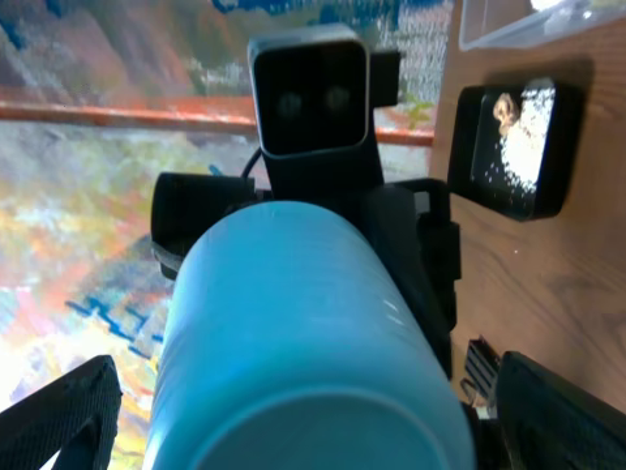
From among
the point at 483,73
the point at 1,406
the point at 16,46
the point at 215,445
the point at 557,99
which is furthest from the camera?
the point at 1,406

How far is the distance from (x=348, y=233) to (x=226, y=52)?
888 mm

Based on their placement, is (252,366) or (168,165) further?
(168,165)

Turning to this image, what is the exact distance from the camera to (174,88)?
90.9 centimetres

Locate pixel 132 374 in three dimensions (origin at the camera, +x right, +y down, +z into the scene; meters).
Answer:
(-0.486, 0.374, 1.130)

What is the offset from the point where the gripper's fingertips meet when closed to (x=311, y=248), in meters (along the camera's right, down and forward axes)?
(0.001, -0.031, 0.004)

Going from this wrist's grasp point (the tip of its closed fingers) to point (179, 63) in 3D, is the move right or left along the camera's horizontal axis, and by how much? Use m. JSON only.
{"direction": "left", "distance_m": 0.283}

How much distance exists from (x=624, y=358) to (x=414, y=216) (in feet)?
1.441

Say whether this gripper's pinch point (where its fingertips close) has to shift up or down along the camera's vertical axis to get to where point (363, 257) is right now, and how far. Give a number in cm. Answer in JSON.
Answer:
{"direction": "up", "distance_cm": 2.9}

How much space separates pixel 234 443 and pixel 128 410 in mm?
1308

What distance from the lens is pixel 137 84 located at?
2.945 ft

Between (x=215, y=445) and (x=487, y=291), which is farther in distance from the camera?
(x=487, y=291)

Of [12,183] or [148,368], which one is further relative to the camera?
[148,368]

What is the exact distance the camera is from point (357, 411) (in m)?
0.062

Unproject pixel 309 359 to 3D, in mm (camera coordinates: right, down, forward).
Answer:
(0, 19, 63)

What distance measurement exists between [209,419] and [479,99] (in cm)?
76.0

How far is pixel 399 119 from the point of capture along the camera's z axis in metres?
0.975

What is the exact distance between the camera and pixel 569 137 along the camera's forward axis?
1.727 feet

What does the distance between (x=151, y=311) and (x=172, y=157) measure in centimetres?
39.9

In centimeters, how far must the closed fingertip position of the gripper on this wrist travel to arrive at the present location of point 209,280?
3.3

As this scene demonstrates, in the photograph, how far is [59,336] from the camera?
106.4 cm

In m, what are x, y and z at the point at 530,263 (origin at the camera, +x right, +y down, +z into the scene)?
(0.312, 0.040, 0.610)

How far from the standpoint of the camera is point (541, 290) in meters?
0.582

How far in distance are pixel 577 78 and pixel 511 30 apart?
0.339 ft

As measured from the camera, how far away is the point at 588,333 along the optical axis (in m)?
0.496

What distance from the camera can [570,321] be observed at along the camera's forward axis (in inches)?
20.67

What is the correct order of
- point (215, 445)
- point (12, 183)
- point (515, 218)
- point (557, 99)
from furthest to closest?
1. point (12, 183)
2. point (515, 218)
3. point (557, 99)
4. point (215, 445)
